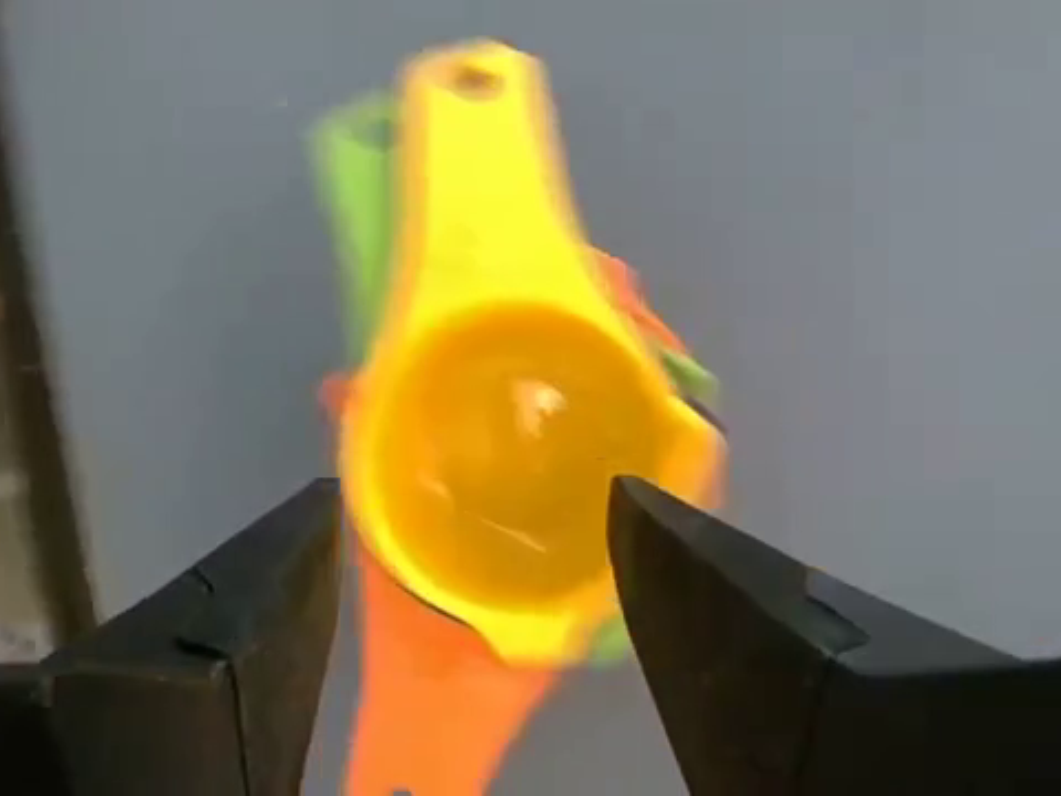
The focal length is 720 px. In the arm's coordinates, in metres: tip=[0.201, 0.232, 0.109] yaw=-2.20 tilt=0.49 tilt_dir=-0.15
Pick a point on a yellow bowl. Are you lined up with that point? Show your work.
Yellow bowl: pixel (494, 452)
Spot straight below the gripper: (534, 497)
Offset right in the picture ≈ -0.010 m
Offset up in the picture ≈ 0.010 m
Picture right, in the arm's axes = (cos(yaw), sin(yaw)) = (cos(-2.20), sin(-2.20)) = (-0.589, -0.808)
Picture up, in the arm's axes = (-sin(yaw), cos(yaw)) = (0.808, -0.589)
Move = offset right × picture right + offset up × picture up = -0.010 × (-0.589, -0.808) + 0.010 × (0.808, -0.589) = (0.014, 0.002) m
Goal = tip + move = (0.201, 0.232) + (0.014, 0.002) = (0.215, 0.234) m
Distance to move = √(0.014² + 0.002²) = 0.014 m
Lined up (within 0.02 m)? 0.014 < 0.02, so yes
